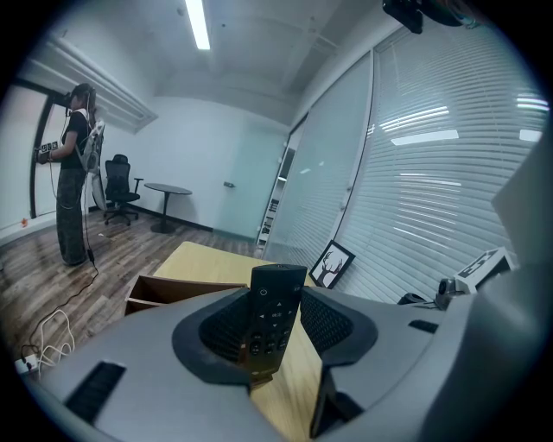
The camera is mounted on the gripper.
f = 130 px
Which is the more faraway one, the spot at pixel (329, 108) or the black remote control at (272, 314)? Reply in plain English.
Checking the spot at pixel (329, 108) against the black remote control at (272, 314), the farther from the camera turns out to be the spot at pixel (329, 108).
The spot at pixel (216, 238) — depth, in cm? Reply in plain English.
From the viewpoint of this photo, the spot at pixel (216, 238) is 235.4 cm away.
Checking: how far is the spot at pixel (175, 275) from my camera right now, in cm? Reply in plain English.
From where the picture was taken, the spot at pixel (175, 275) is about 30.5 cm away.
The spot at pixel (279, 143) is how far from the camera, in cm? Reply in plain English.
Relative to the camera, the spot at pixel (279, 143) sits at a depth of 238.1 cm.
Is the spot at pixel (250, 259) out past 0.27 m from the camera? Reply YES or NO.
YES
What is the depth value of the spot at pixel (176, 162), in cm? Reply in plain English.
The z-distance from the camera to the spot at pixel (176, 162) is 202.7 cm.
